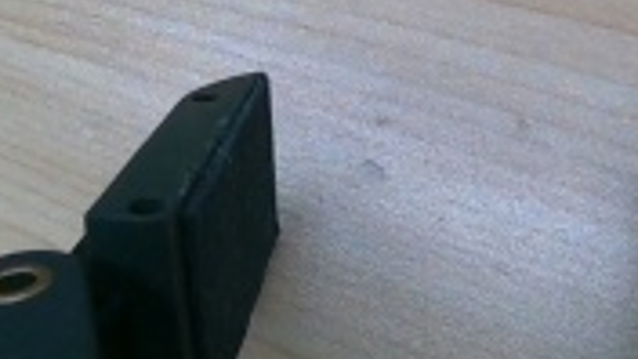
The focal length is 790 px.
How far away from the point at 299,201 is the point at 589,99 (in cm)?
4.6

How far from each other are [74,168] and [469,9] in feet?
0.212

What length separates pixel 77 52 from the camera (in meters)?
0.128

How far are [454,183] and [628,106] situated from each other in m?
0.029

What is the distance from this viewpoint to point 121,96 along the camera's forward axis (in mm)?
124

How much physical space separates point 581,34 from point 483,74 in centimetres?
1.8

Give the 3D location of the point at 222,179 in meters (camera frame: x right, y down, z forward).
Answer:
(-0.009, 0.000, 0.077)

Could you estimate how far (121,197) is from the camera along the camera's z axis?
71 mm

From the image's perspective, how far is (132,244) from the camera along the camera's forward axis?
0.224ft

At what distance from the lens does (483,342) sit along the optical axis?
0.103 meters

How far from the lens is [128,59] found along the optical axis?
127 mm

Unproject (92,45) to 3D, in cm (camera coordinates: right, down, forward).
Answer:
(-3.5, -2.1, 12.8)

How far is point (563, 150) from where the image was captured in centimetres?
11.2

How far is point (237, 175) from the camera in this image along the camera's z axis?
0.267 feet

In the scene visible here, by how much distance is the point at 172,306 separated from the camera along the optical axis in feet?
0.228

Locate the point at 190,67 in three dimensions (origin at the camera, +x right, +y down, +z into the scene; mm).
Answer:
(-19, -18, 125)

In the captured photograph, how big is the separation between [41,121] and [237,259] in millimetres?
56
